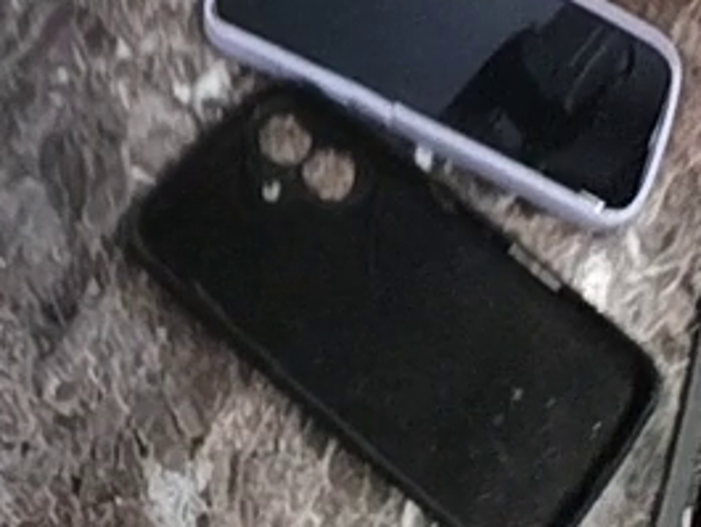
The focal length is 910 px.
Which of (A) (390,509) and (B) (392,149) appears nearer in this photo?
(A) (390,509)

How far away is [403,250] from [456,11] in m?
0.08

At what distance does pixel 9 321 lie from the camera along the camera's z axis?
24.3 cm

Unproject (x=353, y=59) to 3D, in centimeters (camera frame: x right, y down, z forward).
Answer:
(0.1, -6.2, 27.3)

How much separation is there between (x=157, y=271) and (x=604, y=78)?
0.15 m

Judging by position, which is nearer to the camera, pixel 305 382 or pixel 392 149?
pixel 305 382

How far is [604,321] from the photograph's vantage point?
0.848 feet

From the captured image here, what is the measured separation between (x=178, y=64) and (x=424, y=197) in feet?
0.29

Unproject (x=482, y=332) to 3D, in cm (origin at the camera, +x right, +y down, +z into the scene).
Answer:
(3.8, 2.0, 25.7)

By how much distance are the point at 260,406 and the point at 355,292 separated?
41mm

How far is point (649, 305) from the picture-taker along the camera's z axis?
271mm

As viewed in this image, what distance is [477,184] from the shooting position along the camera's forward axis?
27.7 centimetres

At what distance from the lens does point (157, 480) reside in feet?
0.77

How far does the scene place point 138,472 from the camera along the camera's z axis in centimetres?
23.5

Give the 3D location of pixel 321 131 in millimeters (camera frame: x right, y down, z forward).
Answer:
(-9, -40, 274)

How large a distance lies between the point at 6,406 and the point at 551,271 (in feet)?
0.52

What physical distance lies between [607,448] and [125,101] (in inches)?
6.98

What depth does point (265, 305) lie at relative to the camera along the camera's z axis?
250 millimetres

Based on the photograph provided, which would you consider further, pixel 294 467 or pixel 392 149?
pixel 392 149

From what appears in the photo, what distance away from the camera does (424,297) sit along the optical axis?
25.8 cm

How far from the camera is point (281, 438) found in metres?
0.24
